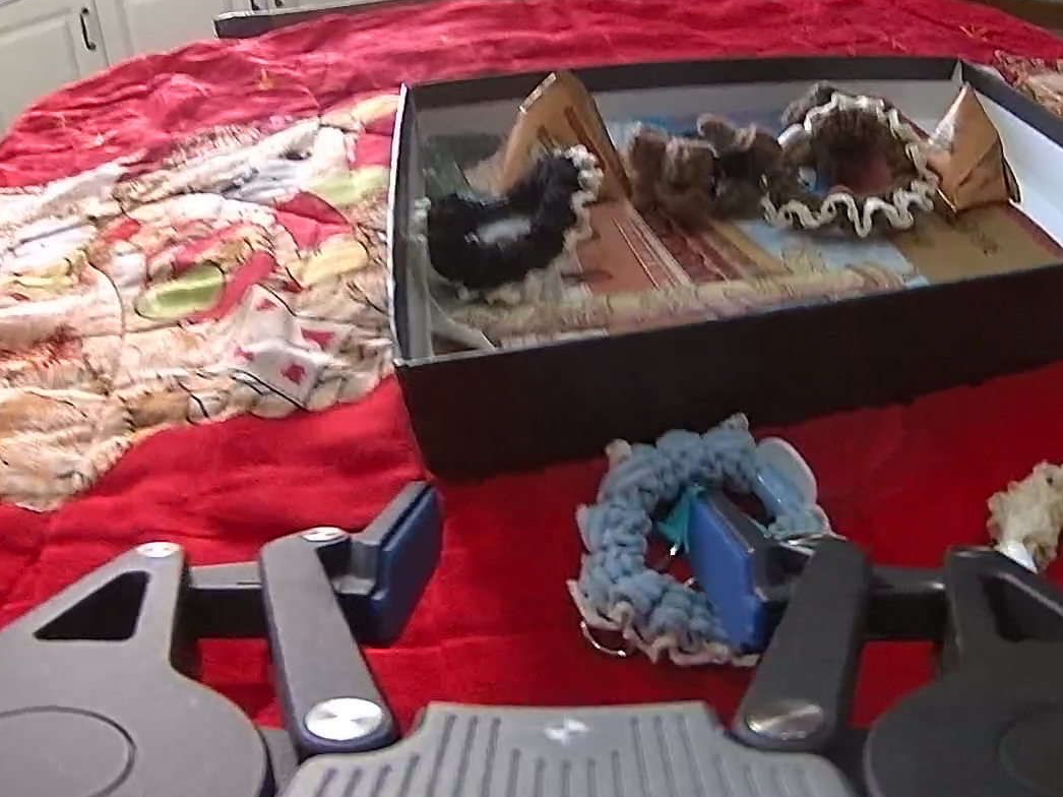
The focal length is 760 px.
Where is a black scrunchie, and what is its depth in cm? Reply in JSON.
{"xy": [540, 202], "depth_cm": 27.5}
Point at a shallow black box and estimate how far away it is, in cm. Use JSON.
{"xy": [512, 409], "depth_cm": 18.9}
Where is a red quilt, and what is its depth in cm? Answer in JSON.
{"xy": [495, 615], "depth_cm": 16.6}
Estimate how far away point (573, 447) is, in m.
0.20
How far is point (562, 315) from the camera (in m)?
0.25
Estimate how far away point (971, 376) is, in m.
0.22
